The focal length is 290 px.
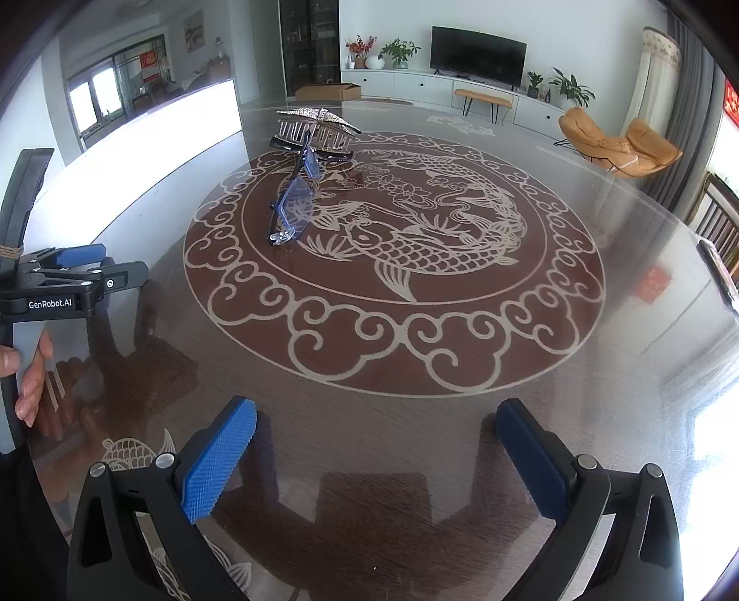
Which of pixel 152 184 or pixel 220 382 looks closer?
pixel 220 382

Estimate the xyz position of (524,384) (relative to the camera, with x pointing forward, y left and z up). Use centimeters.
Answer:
(12.0, -7.2, -3.2)

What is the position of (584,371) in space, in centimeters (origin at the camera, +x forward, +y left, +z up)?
(12.3, -11.5, -3.0)

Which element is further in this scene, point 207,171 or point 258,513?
point 207,171

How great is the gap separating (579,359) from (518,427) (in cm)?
7.5

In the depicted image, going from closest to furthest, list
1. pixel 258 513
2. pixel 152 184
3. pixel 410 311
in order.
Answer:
pixel 258 513 < pixel 410 311 < pixel 152 184

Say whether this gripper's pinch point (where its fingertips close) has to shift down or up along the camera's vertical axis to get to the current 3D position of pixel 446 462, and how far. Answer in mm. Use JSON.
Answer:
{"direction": "down", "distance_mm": 22}

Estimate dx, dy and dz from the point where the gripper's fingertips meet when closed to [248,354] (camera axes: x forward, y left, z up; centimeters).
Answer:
(0.1, 6.3, 1.8)

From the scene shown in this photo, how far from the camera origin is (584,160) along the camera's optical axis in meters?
0.347

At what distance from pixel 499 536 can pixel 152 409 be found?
172 mm

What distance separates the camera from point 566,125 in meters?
1.195

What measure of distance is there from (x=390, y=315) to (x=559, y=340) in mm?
96

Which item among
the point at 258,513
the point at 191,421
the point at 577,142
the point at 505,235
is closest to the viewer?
the point at 258,513

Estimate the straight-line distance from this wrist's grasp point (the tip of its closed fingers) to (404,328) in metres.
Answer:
0.035

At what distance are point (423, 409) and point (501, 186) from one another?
0.229m

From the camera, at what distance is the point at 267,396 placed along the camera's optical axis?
0.118 m

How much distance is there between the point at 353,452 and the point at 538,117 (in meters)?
2.833

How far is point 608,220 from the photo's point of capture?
0.726ft

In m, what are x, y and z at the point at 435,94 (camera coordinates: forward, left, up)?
(2.005, -0.572, 2.079)

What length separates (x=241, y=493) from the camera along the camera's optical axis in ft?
0.299

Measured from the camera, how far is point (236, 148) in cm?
31.3

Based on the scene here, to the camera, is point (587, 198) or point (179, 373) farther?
point (587, 198)

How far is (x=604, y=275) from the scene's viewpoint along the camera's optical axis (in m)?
0.168

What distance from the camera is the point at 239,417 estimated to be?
0.094m

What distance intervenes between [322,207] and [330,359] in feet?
0.421

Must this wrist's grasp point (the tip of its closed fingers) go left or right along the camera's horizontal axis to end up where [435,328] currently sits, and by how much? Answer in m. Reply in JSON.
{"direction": "right", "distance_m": 0.029}

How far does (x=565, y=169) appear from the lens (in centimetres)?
29.5
